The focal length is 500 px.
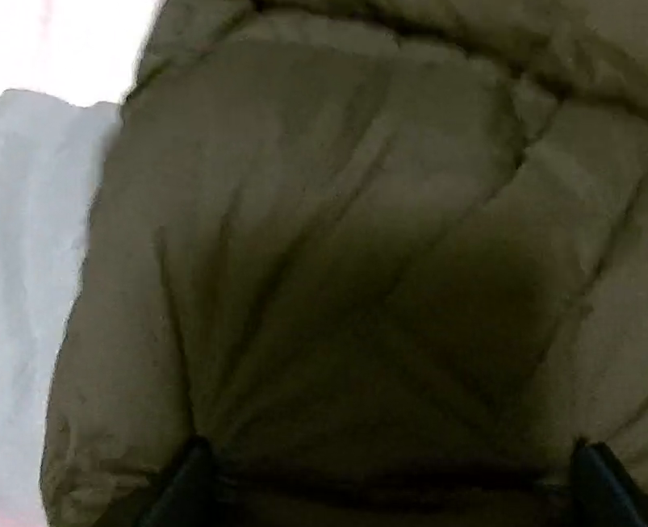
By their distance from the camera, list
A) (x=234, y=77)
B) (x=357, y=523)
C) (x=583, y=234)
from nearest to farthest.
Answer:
(x=357, y=523) < (x=583, y=234) < (x=234, y=77)

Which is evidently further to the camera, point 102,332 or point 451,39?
point 451,39

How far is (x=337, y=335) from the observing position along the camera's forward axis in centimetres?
11.4

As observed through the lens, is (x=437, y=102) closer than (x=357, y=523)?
No

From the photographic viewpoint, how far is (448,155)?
0.413 feet

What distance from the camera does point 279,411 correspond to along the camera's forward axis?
0.108 metres

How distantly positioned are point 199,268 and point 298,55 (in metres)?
0.072

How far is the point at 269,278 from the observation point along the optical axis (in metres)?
0.118

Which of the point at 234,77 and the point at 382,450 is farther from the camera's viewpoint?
the point at 234,77

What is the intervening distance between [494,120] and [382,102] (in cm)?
3.2

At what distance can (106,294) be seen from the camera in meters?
0.122

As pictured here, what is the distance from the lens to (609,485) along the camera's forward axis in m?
0.082

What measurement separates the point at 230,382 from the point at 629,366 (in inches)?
3.82

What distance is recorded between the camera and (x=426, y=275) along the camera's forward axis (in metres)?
0.117

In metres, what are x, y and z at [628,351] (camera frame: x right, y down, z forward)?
(0.075, 0.021, 0.105)

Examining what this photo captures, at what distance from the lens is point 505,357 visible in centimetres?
10.8

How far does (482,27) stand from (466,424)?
0.119m

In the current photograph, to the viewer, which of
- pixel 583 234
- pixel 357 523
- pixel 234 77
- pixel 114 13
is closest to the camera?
pixel 357 523

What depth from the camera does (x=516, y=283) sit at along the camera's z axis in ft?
0.372

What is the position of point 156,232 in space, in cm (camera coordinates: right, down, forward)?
(-4.4, -0.9, 12.5)

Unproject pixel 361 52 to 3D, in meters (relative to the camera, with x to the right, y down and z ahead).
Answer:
(0.010, -0.066, 0.145)

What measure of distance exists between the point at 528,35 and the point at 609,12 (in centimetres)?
2.9

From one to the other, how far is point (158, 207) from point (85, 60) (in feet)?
0.369
